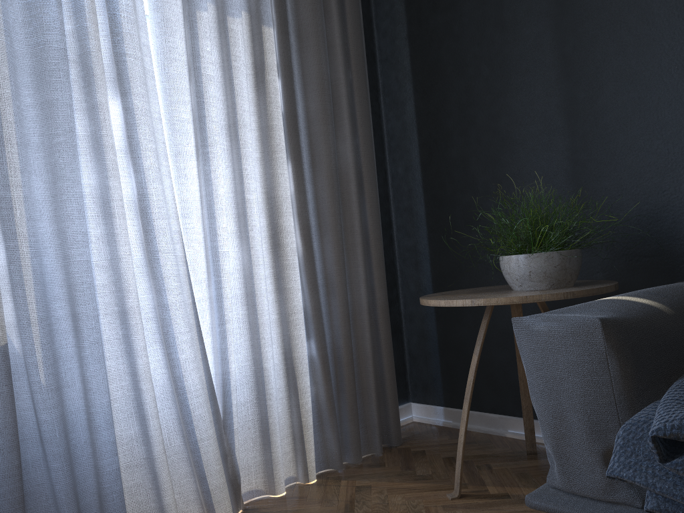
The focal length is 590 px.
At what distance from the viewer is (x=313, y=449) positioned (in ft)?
6.74

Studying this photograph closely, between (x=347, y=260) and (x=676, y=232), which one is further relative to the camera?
(x=347, y=260)

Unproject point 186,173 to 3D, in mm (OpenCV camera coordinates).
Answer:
(-480, -286, 1832)

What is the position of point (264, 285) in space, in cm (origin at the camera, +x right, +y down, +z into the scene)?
(-26, 7, 197)

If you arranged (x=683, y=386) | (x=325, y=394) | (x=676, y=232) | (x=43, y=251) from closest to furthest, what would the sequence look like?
(x=683, y=386) → (x=43, y=251) → (x=676, y=232) → (x=325, y=394)

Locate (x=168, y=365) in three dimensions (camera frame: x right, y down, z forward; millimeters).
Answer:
(-499, 285, 1705)

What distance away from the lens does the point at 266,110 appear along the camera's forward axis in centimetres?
203

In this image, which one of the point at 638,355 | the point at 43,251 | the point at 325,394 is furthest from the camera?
the point at 325,394

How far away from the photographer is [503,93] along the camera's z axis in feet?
7.42

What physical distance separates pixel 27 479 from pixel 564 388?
1299 millimetres

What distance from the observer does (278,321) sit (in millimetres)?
2043

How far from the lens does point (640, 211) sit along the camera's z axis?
6.31ft

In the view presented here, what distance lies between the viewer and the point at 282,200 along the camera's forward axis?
2034mm

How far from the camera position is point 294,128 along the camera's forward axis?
209 cm

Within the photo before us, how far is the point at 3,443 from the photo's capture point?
4.63 feet

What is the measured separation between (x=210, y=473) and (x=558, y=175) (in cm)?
154

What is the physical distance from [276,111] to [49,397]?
114 cm

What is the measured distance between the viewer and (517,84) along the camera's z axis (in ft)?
7.27

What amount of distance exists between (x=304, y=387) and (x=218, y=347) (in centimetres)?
37

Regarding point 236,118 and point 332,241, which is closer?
point 236,118

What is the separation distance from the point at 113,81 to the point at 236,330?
2.75 feet

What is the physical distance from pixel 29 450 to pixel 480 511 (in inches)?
48.0

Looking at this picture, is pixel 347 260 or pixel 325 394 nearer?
pixel 325 394
